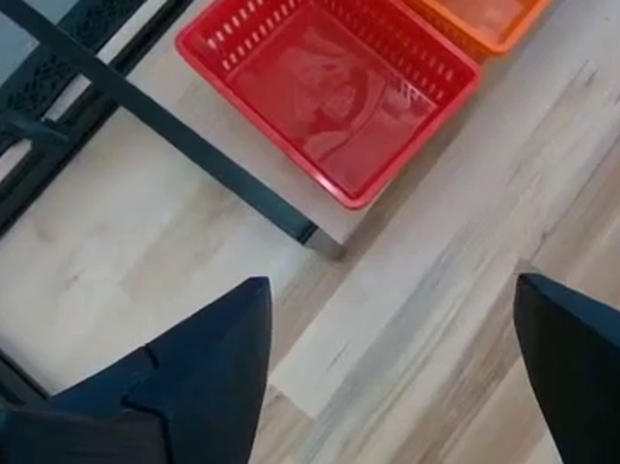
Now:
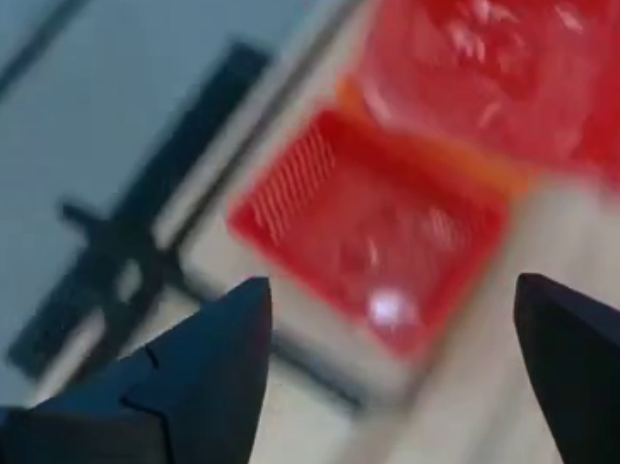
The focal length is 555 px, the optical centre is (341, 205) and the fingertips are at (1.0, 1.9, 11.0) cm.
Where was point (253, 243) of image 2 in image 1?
[204, 72]
